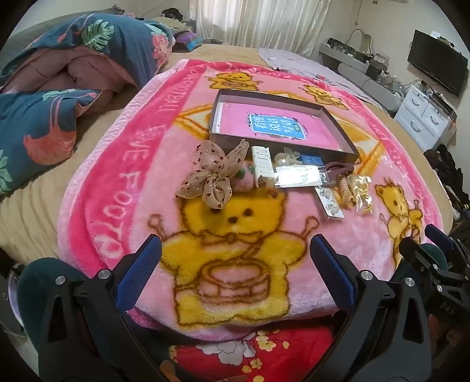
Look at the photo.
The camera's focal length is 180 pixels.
> How wide do my fingers need to spread to hold the cream hair clip in mm? Format: JSON
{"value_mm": 28}
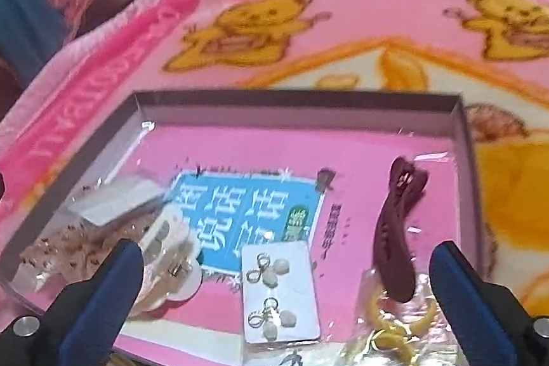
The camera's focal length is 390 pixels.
> How wide do my fingers need to spread to hold the earring card in mm? Format: JSON
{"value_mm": 40}
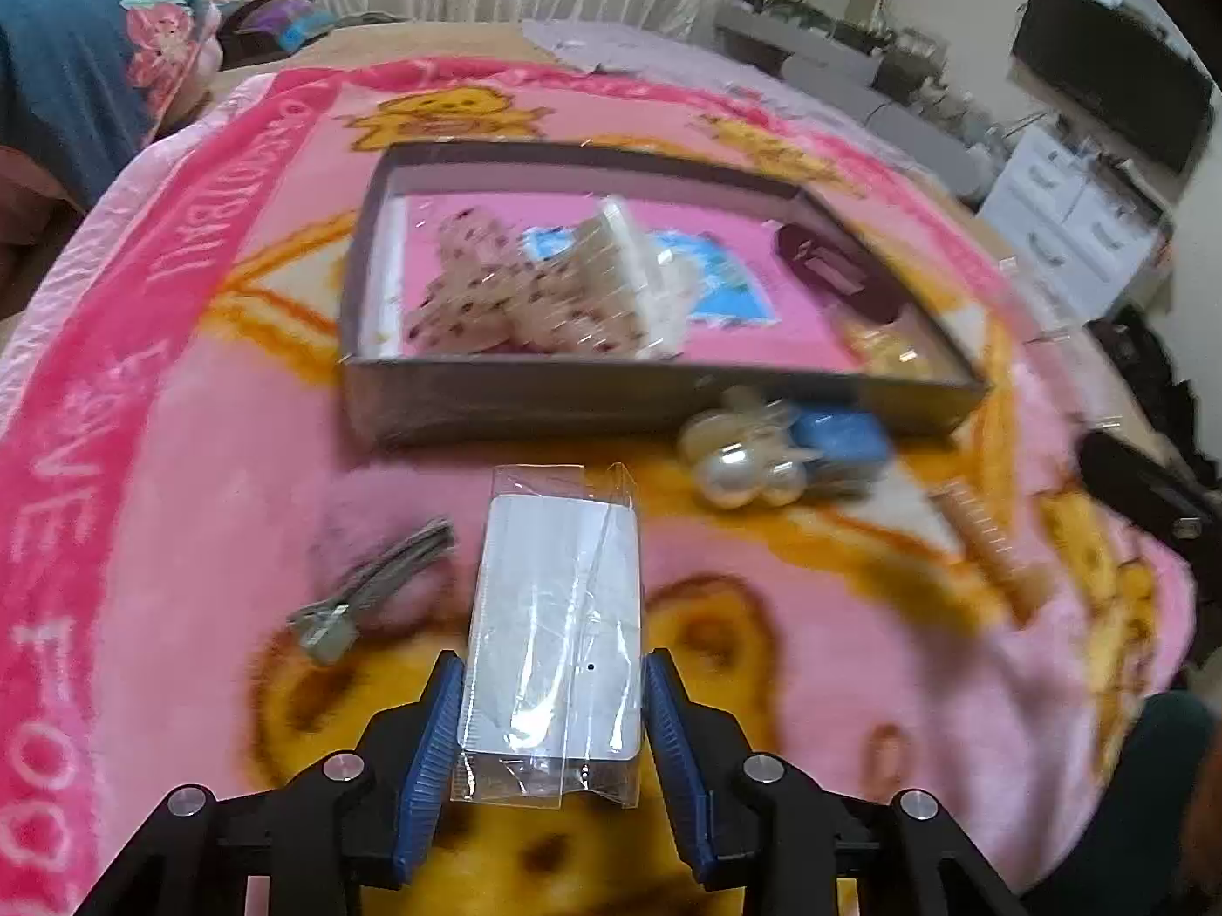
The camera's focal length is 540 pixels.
> How wide do my fingers need to spread to hold the white card in mm? Format: JSON
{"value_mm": 38}
